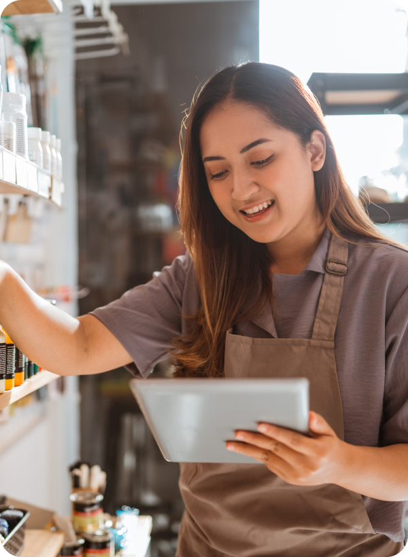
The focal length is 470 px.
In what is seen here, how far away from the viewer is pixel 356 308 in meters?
0.99

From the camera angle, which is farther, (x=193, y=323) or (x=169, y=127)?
(x=169, y=127)

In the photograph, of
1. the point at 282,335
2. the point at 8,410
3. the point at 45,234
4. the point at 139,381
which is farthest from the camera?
the point at 45,234

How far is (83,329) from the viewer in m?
1.12

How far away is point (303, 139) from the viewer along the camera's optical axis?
105cm

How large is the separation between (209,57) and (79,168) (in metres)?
0.94

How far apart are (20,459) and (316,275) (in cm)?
173

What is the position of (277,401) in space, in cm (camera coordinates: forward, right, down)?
(66, 10, 17)

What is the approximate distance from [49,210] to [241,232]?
1.58 m

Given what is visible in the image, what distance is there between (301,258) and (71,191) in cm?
179

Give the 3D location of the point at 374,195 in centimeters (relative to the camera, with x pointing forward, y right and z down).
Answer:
(164, 60, -29)

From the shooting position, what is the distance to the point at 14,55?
6.18 ft

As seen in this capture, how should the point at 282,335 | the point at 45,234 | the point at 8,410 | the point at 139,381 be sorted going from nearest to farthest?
the point at 139,381, the point at 282,335, the point at 8,410, the point at 45,234

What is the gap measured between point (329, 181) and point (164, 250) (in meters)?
1.57

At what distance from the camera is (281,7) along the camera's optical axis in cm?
242

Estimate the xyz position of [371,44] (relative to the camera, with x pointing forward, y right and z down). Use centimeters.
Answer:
(223, 80, -112)

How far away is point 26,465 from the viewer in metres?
2.21

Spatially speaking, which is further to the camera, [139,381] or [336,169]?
[336,169]

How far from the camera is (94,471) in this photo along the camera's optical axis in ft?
6.18

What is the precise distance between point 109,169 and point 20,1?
1.50 m

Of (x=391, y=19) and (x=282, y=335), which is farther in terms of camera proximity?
(x=391, y=19)

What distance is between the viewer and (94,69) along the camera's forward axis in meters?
2.61

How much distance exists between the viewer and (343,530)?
3.15 ft
